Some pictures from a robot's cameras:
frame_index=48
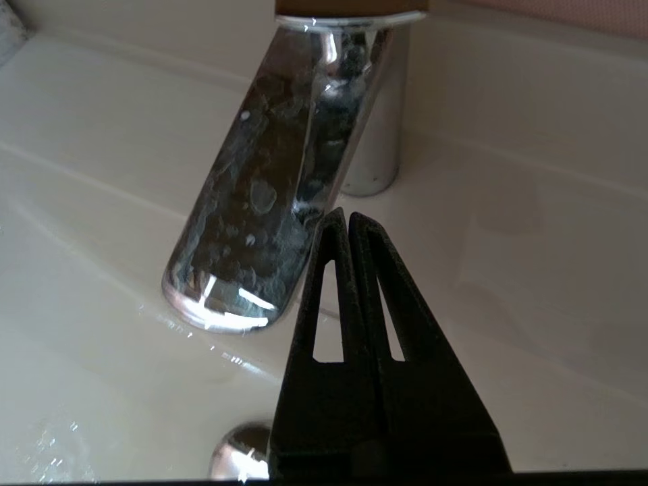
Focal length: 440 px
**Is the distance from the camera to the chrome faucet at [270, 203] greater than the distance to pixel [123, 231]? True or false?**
false

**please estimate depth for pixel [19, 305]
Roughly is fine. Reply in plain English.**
That's 340 millimetres.

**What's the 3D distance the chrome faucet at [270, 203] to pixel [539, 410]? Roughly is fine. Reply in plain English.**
approx 162 millimetres

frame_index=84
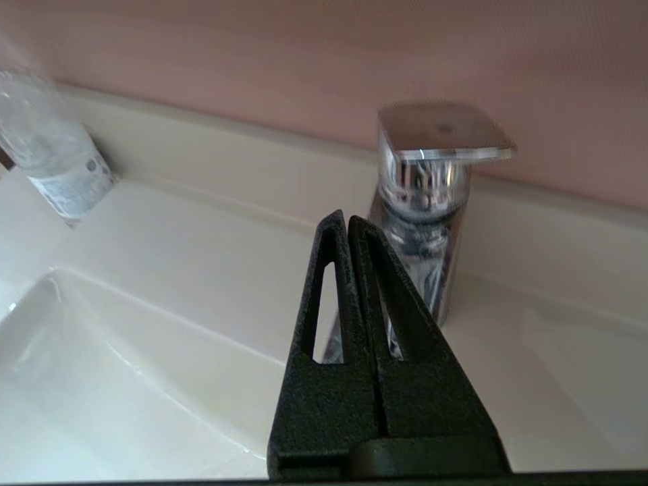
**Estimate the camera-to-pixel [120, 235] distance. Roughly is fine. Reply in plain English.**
The depth is 352 millimetres.

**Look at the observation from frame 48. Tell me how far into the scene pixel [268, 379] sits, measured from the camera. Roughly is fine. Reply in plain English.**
312 millimetres or so.

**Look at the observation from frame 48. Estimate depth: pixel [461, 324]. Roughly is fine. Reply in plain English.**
It's 193 millimetres away.

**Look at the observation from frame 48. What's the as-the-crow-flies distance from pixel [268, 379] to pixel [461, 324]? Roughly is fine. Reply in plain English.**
It comes to 168 millimetres.

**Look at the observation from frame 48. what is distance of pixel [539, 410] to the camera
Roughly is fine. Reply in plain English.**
Its depth is about 189 millimetres.

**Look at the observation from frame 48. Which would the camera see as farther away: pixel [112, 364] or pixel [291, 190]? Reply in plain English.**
I'd go with pixel [112, 364].

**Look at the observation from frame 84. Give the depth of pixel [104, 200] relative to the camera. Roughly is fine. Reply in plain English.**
Roughly 381 millimetres.

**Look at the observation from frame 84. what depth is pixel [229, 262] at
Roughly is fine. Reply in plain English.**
Roughly 317 millimetres from the viewpoint.

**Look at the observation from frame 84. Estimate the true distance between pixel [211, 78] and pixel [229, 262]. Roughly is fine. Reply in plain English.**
Around 126 millimetres.

